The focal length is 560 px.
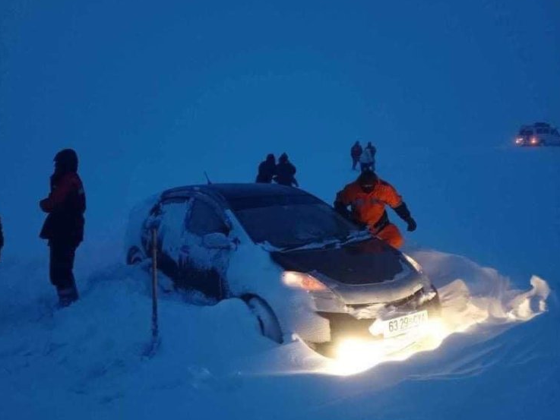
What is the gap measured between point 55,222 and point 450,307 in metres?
4.16

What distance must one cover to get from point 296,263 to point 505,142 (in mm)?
53196

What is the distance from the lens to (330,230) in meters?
5.75

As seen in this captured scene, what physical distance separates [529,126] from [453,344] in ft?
142

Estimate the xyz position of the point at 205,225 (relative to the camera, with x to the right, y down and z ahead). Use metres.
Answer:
(-0.77, 0.16, 5.80)

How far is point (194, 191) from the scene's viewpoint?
621 cm

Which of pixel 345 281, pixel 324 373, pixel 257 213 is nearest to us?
pixel 324 373

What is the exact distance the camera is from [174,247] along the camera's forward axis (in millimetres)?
5993

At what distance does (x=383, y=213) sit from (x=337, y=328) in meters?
2.89

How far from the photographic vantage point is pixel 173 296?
5834 millimetres

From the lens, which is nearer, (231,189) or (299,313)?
(299,313)

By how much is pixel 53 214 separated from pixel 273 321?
2.82 metres

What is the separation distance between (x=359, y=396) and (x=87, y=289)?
4015 millimetres

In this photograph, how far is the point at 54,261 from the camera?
5950 millimetres

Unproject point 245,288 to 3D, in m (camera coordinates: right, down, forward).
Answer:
(-0.30, 0.68, 4.90)

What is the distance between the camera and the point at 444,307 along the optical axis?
5.63m

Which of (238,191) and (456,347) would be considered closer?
(456,347)

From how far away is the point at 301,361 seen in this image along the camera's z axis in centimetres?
409

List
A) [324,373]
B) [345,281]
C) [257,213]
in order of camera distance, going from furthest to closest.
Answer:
1. [257,213]
2. [345,281]
3. [324,373]

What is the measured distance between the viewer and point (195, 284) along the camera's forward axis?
18.3 ft

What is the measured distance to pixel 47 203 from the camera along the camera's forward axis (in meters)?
5.83

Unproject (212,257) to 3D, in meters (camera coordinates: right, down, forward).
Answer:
(-0.65, 0.46, 5.40)

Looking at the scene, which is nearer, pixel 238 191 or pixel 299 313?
pixel 299 313
